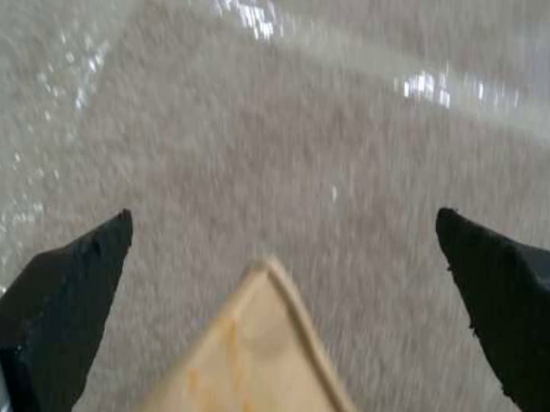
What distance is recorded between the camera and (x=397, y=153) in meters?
0.304

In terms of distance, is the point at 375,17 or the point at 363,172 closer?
the point at 363,172

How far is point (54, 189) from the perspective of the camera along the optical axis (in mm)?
228

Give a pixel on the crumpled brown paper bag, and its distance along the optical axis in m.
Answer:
[256, 396], 0.125 m

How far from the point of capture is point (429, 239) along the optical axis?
27.7 cm

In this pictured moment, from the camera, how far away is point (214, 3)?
1.081 feet

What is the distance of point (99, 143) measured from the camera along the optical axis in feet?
0.813

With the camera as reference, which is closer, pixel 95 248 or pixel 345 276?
pixel 95 248

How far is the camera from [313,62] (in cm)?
32.6

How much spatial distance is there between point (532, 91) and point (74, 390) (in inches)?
16.94

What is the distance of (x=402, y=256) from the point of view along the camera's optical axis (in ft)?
0.872

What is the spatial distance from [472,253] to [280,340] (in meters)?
0.067

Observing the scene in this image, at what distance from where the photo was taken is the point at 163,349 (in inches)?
8.00

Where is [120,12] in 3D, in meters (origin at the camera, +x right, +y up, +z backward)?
(-0.124, 0.117, -0.301)

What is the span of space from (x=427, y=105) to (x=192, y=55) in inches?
7.97

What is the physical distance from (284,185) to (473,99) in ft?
0.665

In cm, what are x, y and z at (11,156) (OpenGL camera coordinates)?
(-16.7, 2.4, -23.0)
